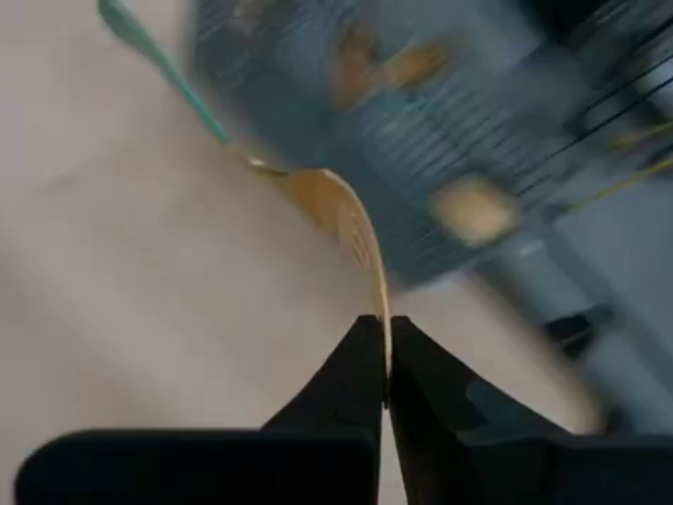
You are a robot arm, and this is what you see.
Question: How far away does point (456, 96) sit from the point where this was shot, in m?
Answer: 0.348 meters

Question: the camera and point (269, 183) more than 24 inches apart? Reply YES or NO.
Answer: NO

